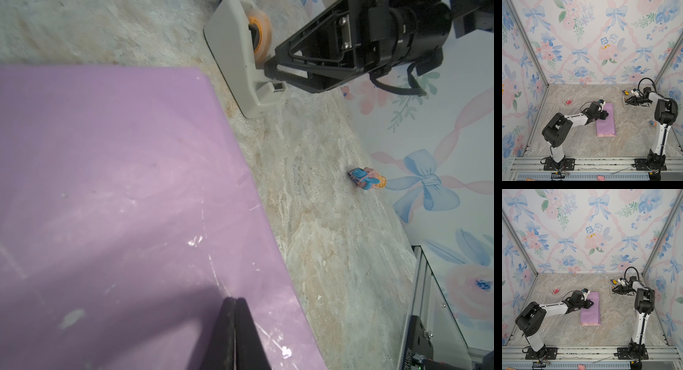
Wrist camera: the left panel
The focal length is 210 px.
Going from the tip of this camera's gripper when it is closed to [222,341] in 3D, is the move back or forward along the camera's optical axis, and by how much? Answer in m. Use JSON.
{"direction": "back", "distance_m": 0.027}

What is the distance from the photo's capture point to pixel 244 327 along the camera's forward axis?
7.2cm

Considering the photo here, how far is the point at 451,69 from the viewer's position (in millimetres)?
442

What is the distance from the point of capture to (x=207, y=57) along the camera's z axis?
9.75 inches

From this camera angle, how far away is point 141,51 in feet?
0.630

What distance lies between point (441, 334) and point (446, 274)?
0.468 ft

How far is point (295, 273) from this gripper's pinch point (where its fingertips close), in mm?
167

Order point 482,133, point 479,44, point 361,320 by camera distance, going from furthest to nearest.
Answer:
point 482,133 > point 479,44 > point 361,320

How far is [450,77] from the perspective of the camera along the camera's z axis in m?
0.445

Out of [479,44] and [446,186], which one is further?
[446,186]

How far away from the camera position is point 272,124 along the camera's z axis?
29.6 cm

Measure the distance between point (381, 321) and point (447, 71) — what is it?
470 mm

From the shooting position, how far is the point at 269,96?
24.5 cm

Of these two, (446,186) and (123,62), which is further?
(446,186)

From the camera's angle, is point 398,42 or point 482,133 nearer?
point 398,42

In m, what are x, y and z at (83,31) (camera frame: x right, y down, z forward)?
(-0.133, -0.116, 0.163)

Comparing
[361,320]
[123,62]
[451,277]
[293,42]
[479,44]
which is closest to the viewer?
[123,62]

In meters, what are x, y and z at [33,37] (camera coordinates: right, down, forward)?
(-0.150, -0.097, 0.140)

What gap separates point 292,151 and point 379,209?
28.3cm

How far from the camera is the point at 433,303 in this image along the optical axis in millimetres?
510

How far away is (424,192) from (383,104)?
221 mm

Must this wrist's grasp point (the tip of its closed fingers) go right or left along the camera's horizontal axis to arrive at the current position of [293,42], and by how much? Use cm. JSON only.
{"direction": "right", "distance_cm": 5.3}

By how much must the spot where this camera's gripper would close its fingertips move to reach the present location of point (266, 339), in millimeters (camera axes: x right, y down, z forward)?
(17, 32, 29)

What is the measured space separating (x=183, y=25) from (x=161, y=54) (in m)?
0.059

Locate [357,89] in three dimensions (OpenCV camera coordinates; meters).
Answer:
(0.276, -0.225, 0.546)

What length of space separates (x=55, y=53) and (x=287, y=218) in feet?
0.842

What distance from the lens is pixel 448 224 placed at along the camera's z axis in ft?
1.690
